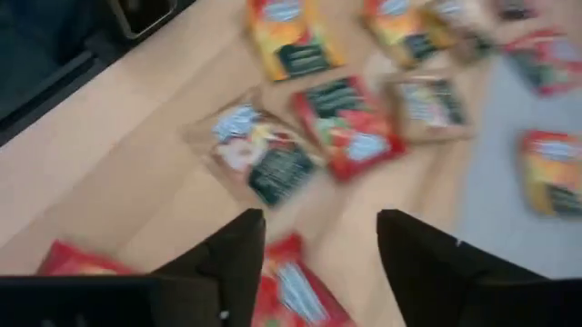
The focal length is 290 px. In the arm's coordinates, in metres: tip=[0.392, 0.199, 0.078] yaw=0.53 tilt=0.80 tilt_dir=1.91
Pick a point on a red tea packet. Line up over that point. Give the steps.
Red tea packet: pixel (296, 291)
Going straight down, the gripper lands at: (288, 242)
Offset right in the image: about 0.005 m
Offset up in the image: about -0.026 m
Image right, in the arm's axes = (cos(yaw), sin(yaw)) = (cos(0.53), sin(0.53)) = (0.863, 0.506)
Image up, in the arm's axes = (-sin(yaw), cos(yaw)) = (-0.506, 0.863)
Move = offset right * image right + offset up * image up = 0.005 * (0.863, 0.506) + (-0.026) * (-0.506, 0.863) = (0.017, -0.020) m
Goal = tip + move = (0.392, 0.199) + (0.017, -0.020) = (0.409, 0.179) m
Distance to move = sqrt(0.017^2 + (-0.020)^2) = 0.026 m
Lined up before the move (within 0.02 m)? 0.026 >= 0.02, so no
